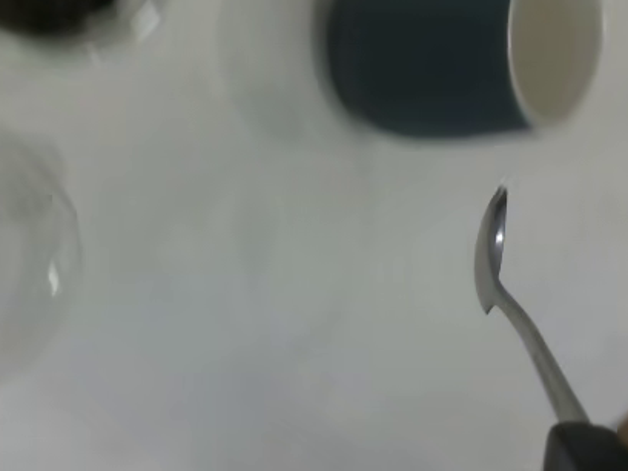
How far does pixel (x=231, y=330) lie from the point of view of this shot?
38.5 cm
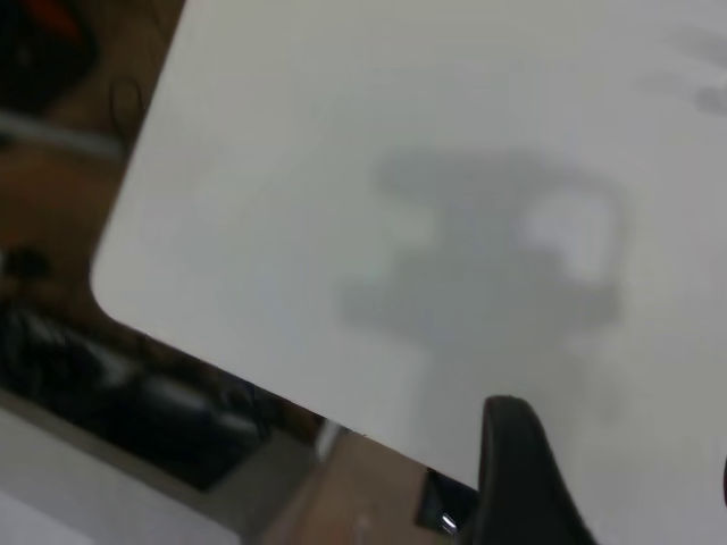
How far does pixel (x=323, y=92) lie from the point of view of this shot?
42.7 cm
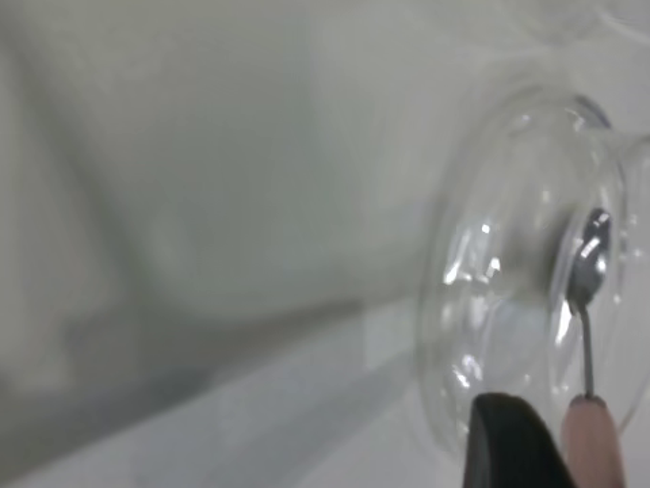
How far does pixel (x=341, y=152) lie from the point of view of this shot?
14.5 cm
